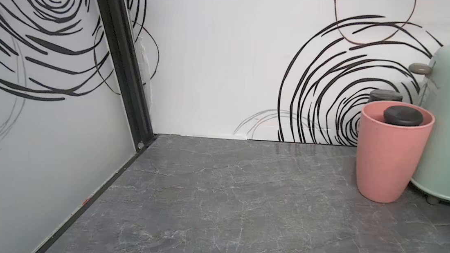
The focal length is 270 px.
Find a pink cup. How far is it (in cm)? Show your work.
Location: (390, 146)
Edges: (358, 138), (417, 162)
Size in the image = √((417 - 358)² + (162 - 138)²) = 64 px
True size ≈ 7.0 cm
Depth = focal length · true size / size in the image = 270 · 7.0 / 64 = 29.5 cm
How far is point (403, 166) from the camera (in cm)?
31.4
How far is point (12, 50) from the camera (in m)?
0.315
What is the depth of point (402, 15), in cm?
43.1
